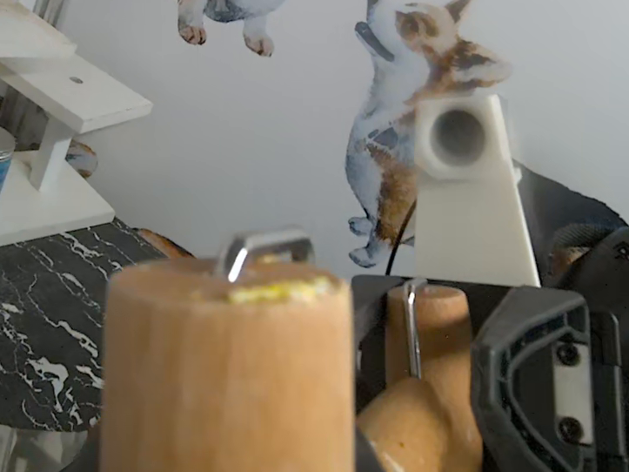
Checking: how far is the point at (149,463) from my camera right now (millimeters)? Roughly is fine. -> 66
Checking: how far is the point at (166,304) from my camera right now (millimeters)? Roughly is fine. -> 63
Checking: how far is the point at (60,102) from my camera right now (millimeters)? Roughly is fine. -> 597
